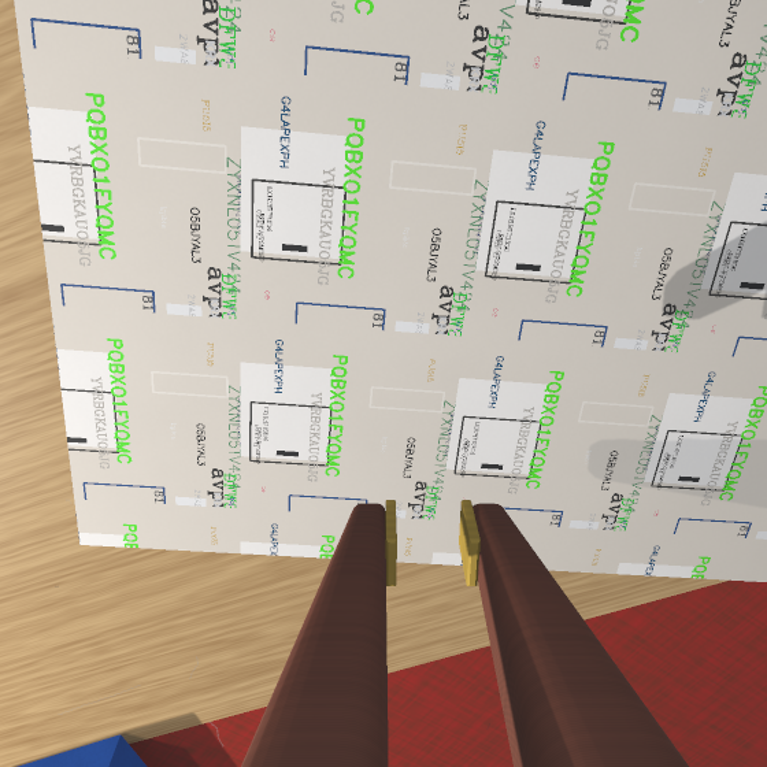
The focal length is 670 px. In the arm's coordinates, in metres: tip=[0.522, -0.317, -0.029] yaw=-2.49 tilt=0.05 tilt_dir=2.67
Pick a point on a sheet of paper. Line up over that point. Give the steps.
Sheet of paper: pixel (410, 273)
Spot straight below the gripper: (414, 431)
Error right in the image ≈ -0.001 m
Error up in the image ≈ 0.043 m
Image right, in the arm's axes = (cos(yaw), sin(yaw)) = (cos(-2.49), sin(-2.49)) = (-0.795, -0.606)
Image up, in the arm's axes = (-sin(yaw), cos(yaw)) = (0.606, -0.795)
Move = error right · image right + error up · image up = -0.001 · (-0.795, -0.606) + 0.043 · (0.606, -0.795) = (0.027, -0.034) m
Goal = tip + move = (0.522, -0.317) + (0.027, -0.034) = (0.549, -0.351) m
Length of the move = √(0.027² + (-0.034)²) = 0.043 m
Lined up already (within 0.02 m)? 0.043 ≥ 0.02, so no
